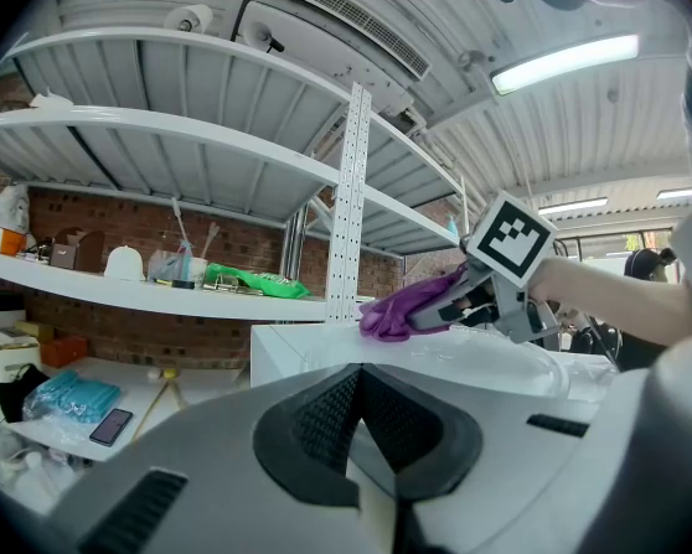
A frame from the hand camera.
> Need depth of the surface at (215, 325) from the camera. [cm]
Around 89.4 centimeters
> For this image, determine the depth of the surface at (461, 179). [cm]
Around 117.9 centimeters
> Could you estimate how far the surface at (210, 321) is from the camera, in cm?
Around 88.2 centimeters
